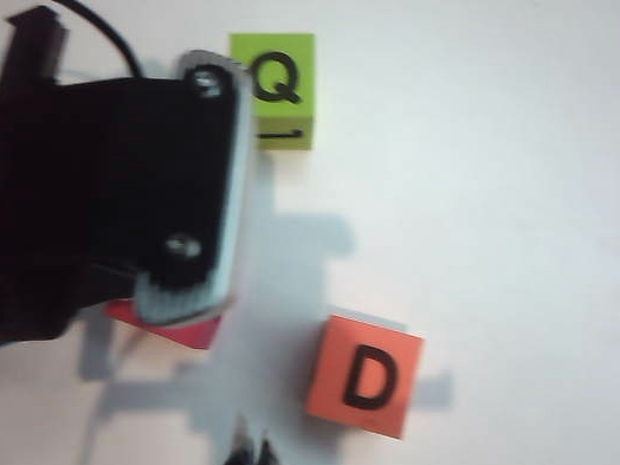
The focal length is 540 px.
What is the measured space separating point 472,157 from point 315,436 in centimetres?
19.9

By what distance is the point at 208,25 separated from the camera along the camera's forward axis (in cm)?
36.9

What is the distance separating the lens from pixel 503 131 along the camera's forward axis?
0.355 meters

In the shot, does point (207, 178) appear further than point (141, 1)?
No

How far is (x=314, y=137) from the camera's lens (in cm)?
35.2

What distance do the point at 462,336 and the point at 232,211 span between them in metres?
0.237

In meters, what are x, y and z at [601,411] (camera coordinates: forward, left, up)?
(0.317, -0.171, -0.105)

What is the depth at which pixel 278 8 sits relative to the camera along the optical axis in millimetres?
373

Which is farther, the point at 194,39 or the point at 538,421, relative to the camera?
the point at 194,39

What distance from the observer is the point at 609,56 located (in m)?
0.369

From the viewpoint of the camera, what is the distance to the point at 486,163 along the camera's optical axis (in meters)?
0.350

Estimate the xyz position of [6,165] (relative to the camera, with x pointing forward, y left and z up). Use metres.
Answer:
(0.150, 0.084, 0.019)

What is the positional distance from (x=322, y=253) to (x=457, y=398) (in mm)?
117

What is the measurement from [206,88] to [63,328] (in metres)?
0.087

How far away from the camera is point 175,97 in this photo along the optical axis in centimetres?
13.6

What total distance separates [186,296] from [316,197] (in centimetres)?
22.3

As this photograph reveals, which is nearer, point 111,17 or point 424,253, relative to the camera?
point 424,253

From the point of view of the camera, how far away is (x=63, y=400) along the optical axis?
310 millimetres

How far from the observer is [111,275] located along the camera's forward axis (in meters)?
0.199

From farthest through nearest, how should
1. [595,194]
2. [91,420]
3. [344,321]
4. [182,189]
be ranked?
[595,194]
[91,420]
[344,321]
[182,189]

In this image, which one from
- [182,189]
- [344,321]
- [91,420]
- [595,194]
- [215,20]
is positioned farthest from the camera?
[215,20]

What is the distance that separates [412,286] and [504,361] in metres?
0.069

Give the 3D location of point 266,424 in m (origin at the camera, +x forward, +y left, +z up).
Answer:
(0.311, 0.025, -0.111)
